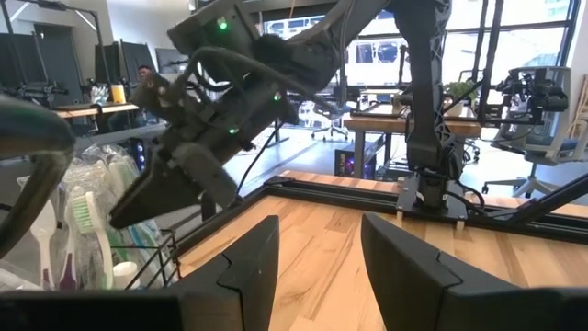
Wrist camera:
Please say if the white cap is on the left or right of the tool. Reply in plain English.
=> Left, that's it.
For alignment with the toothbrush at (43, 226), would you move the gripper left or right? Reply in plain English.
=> Pretty sure it's left.
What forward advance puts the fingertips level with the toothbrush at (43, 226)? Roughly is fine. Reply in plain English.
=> Roughly 9 cm ahead of the tips.
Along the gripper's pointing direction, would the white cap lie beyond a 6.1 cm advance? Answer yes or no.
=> Yes.
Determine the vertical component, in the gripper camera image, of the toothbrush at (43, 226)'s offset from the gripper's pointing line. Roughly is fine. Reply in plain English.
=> Go 6 cm down.
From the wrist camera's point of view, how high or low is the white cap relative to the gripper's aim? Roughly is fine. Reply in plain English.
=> Go 13 cm down.
